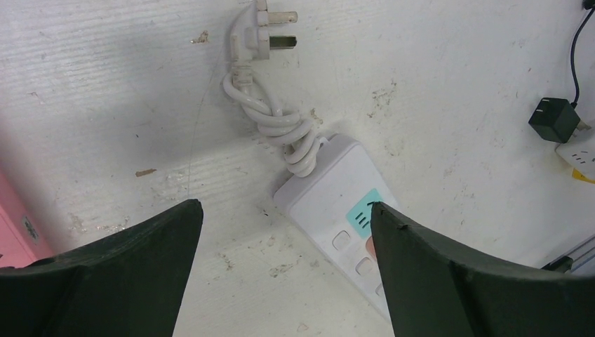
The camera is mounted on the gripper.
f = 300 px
**Which side of the free teal socket, right or left, should a spoon go if it must sit between the free teal socket and the black plug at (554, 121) in the picture?**
Right

**If this photo were turned upside down, would the free teal socket show up to the right or left of the black plug?**
Right

